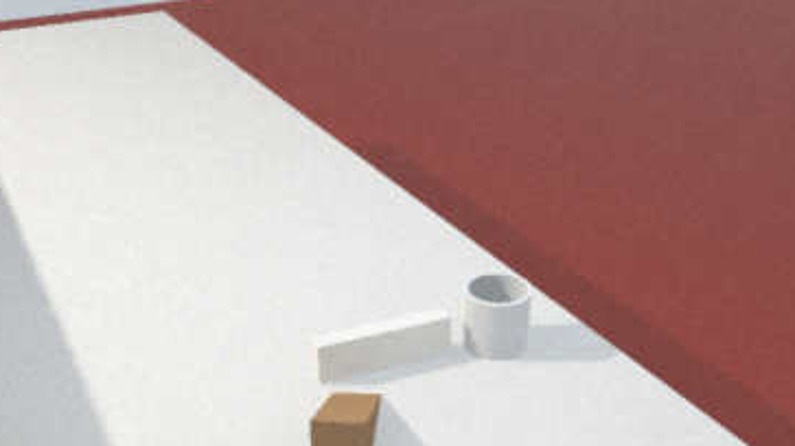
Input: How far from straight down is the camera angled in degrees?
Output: 64°
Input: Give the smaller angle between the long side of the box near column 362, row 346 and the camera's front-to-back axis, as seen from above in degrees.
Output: 68°
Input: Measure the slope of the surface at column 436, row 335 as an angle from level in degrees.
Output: 90°
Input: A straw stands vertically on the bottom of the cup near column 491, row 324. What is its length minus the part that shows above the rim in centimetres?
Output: 6.6 cm
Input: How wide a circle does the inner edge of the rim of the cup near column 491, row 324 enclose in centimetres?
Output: 6.3 cm
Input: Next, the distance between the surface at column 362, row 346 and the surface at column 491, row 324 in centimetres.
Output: 13.5 cm
